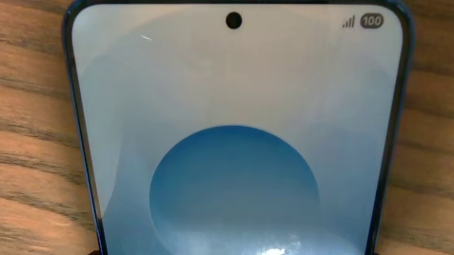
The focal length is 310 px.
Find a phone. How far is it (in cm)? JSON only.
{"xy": [237, 87], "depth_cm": 6.7}
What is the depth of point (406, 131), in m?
0.080
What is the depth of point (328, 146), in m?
0.071
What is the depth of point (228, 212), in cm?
7.8
